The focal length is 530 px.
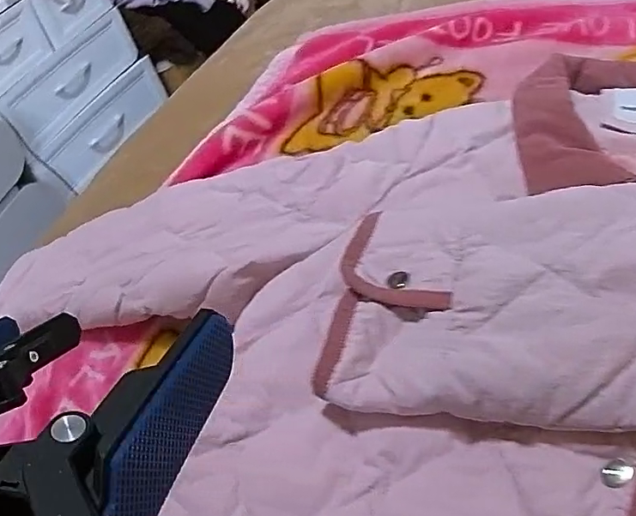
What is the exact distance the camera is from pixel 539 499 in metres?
0.22

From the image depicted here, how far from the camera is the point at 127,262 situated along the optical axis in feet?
1.56

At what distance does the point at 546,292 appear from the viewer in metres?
0.26

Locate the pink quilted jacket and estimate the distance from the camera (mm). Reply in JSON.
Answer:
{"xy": [535, 337], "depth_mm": 247}

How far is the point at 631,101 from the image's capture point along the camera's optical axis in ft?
1.23

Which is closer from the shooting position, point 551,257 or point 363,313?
point 551,257

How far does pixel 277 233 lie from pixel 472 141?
17.6 cm

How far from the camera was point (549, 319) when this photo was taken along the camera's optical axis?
250 mm

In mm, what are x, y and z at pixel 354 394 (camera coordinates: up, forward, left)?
(-75, 284, -18)

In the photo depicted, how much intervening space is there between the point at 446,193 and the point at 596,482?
243 mm

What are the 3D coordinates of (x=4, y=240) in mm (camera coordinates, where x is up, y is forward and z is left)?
(7, 1169, 805)

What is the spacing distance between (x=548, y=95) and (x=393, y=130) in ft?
0.47

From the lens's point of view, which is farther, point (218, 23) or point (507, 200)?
point (218, 23)

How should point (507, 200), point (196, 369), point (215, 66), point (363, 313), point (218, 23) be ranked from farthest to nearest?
point (218, 23), point (215, 66), point (507, 200), point (363, 313), point (196, 369)

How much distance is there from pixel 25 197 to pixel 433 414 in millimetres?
1277

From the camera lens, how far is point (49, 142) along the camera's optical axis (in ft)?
4.35

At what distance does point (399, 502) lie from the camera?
24.8 centimetres

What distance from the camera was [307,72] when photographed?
2.184 feet
